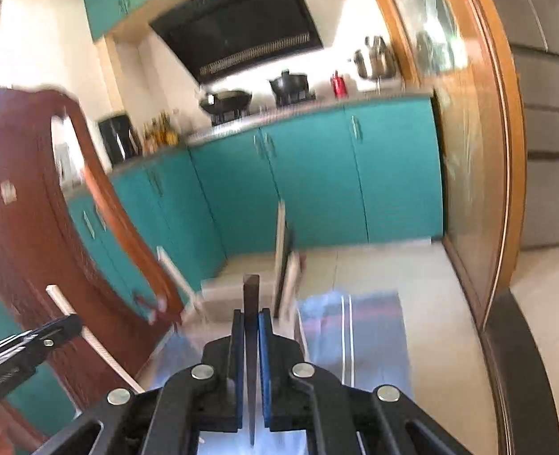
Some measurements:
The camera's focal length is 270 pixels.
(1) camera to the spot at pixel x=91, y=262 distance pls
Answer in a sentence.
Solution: I'd estimate 34.9 centimetres.
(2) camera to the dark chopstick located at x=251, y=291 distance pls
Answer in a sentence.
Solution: I'd estimate 12.4 centimetres.
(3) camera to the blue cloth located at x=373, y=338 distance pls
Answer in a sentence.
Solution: I'd estimate 38.2 centimetres.
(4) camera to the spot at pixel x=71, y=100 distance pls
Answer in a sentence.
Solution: I'd estimate 36.4 centimetres.
